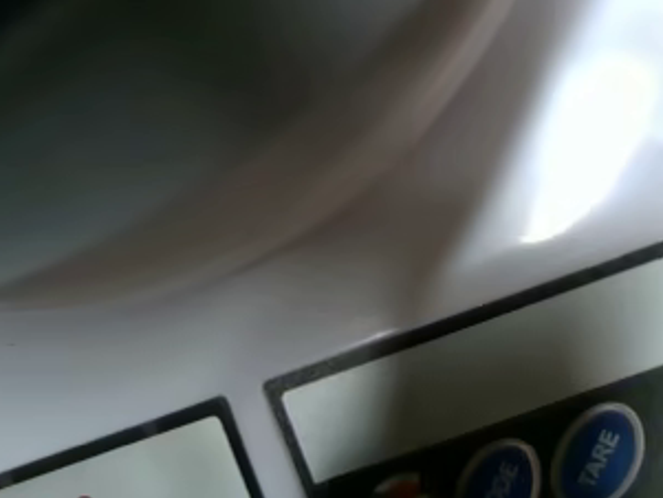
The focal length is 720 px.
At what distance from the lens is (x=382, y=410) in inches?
3.77

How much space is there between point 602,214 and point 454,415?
33mm

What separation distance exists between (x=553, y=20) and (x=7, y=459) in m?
0.097

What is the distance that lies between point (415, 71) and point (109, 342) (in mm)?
56

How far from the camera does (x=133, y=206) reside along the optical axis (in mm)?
99

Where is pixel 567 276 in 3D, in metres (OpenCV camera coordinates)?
(0.031, 0.004, 0.092)

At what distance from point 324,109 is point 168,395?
4.4 cm

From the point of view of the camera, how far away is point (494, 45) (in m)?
0.095

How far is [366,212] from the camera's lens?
97 millimetres

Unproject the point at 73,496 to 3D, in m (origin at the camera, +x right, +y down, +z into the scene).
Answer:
(-0.036, 0.035, 0.103)

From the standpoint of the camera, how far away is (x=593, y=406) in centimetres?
9.1

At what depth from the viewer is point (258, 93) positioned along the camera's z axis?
0.097 meters

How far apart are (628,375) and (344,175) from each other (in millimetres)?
46

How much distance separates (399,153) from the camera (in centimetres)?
9.6

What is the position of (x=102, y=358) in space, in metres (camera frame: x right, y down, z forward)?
(-0.031, 0.015, 0.103)

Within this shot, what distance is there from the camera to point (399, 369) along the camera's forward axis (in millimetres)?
95

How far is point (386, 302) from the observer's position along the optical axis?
96 millimetres
